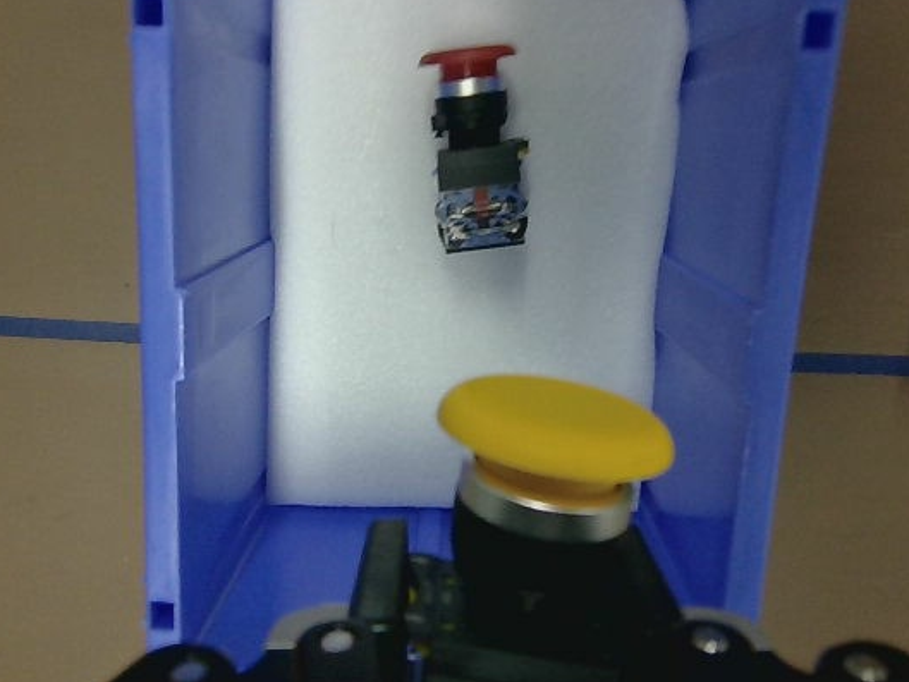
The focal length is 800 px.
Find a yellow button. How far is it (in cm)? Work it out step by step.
Pixel: (545, 426)
Endpoints: (440, 406), (672, 452)
Apparent size = √((672 - 440)² + (452 - 406)²) = 237 px
Physical size ≈ 4.3 cm
Distance from the camera = focal length × physical size / apparent size = 800 × 4.3 / 237 = 14.5 cm
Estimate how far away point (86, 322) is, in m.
0.384
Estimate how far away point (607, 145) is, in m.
0.337
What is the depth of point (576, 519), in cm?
13.2
